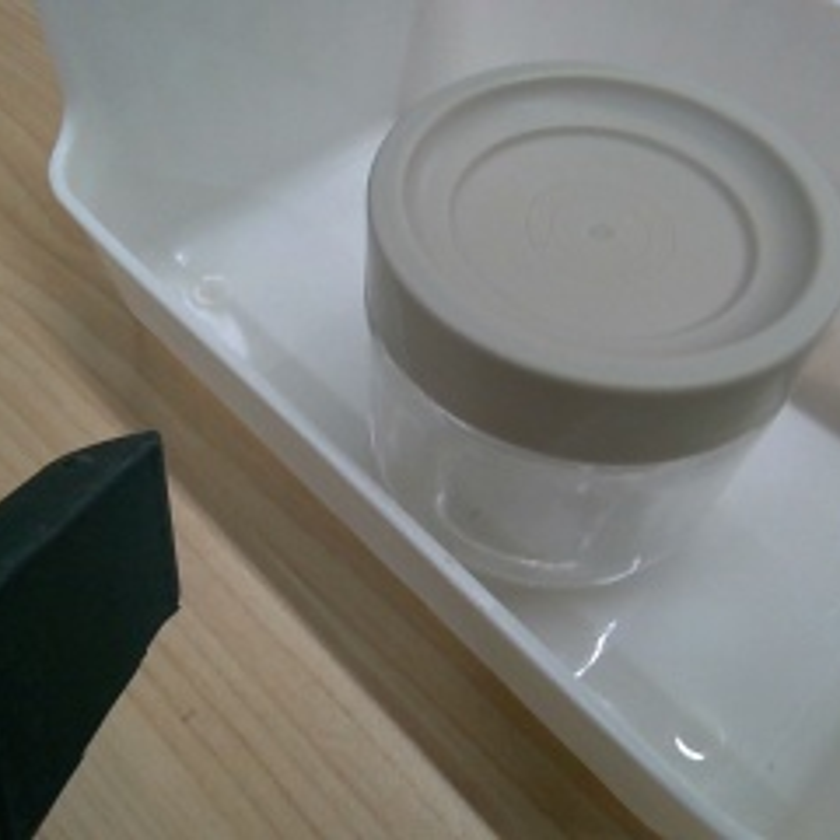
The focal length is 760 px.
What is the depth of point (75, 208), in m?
0.17
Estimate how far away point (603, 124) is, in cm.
13.8
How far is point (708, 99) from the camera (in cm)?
13.9
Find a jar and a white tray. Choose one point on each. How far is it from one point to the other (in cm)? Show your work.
Jar: pixel (607, 271), depth ≈ 11.9 cm
White tray: pixel (715, 677), depth ≈ 17.1 cm
Difference across the image ≈ 8.9 cm
Depth difference = 17.1 − 11.9 = 5.2 cm
Total distance = √(difference across the image² + depth difference²) = √(8.9² + 5.2²) = 10.3 cm
